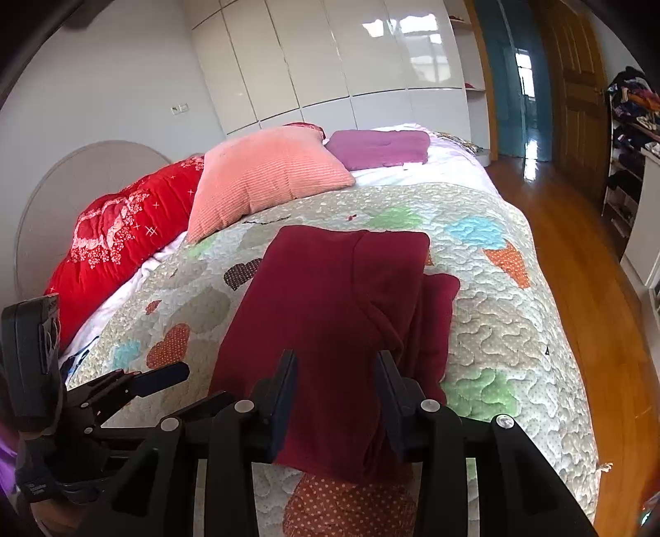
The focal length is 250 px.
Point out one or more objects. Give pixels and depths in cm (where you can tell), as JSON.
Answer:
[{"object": "red duvet", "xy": [123, 239], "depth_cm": 51.7}, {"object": "wooden floor", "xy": [578, 256]}, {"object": "garment", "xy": [322, 289], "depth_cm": 22.9}, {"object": "peach pillow", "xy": [264, 174], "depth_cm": 50.6}, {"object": "folded purple cloth", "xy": [380, 149], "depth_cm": 66.3}]

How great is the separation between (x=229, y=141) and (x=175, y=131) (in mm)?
1553

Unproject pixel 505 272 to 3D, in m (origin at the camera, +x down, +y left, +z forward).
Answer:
(-0.026, -0.212, 0.259)

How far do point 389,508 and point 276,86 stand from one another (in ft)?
7.850

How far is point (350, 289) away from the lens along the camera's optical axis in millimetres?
220

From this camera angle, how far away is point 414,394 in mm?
83

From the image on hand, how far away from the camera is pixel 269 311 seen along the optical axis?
0.231 metres

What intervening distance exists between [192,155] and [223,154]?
169.0 centimetres

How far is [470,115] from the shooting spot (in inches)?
65.66

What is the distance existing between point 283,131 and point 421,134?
0.498 metres

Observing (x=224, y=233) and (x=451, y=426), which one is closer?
(x=451, y=426)

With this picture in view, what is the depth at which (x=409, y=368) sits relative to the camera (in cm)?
17.8

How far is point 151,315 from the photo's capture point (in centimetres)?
39.8

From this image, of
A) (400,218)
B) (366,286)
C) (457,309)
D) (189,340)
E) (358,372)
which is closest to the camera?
(358,372)

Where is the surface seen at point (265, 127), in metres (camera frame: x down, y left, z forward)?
(-1.479, 0.592, 1.878)

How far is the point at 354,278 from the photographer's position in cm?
22.7

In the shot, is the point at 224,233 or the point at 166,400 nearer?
the point at 166,400

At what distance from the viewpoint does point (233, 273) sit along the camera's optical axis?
413 mm
